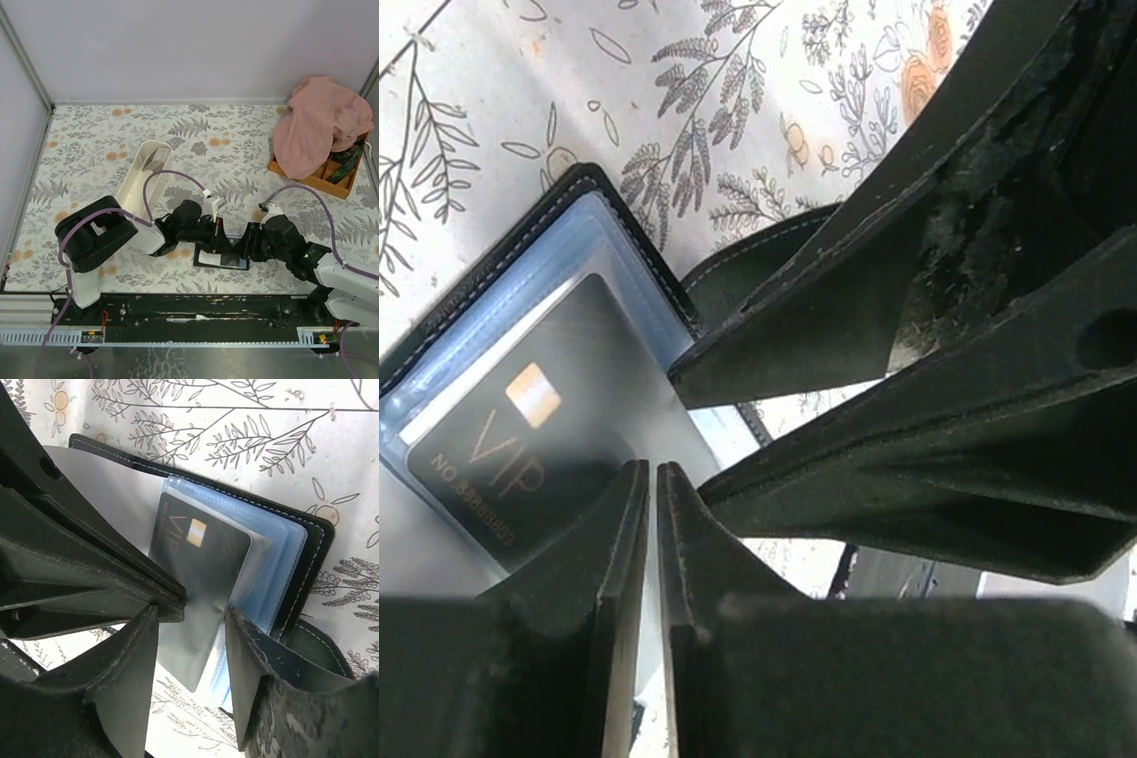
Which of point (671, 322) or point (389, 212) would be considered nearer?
point (389, 212)

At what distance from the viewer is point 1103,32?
121 mm

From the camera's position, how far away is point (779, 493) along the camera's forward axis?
129 millimetres

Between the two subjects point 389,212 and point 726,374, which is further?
point 726,374

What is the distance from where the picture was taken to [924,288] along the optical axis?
0.501 ft

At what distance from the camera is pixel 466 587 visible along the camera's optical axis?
0.13 m

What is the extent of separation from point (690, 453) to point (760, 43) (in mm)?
128

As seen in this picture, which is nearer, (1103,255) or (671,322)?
(1103,255)

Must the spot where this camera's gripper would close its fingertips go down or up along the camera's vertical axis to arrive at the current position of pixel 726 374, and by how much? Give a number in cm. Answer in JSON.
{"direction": "up", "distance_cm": 2.2}

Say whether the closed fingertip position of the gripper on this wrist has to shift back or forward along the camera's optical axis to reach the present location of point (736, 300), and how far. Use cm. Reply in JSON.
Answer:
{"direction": "forward", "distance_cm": 4.2}

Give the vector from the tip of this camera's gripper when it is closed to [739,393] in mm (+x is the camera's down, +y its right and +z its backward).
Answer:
(-17, 19, -16)

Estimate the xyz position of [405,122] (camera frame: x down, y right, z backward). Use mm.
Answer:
(-47, -65, -117)

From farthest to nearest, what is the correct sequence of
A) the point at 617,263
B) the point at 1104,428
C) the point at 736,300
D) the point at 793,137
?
1. the point at 793,137
2. the point at 736,300
3. the point at 617,263
4. the point at 1104,428

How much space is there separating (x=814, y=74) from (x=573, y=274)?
0.14 m

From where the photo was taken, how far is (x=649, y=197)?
169mm

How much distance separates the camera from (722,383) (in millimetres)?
159

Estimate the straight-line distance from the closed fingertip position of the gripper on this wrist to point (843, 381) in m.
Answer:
0.05

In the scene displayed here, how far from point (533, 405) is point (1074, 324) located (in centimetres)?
9.6

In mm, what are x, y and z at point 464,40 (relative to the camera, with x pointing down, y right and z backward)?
(-67, -58, -126)

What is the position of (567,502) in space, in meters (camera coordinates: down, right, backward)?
(0.027, -0.041, -0.141)

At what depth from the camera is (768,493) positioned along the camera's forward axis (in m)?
0.13

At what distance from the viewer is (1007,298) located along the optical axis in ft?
0.53

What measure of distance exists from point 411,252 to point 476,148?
1.03 inches

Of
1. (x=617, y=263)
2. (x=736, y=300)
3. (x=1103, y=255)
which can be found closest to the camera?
(x=1103, y=255)

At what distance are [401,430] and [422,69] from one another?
0.07m

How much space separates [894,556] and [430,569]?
0.657 feet

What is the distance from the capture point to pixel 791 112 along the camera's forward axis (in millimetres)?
222
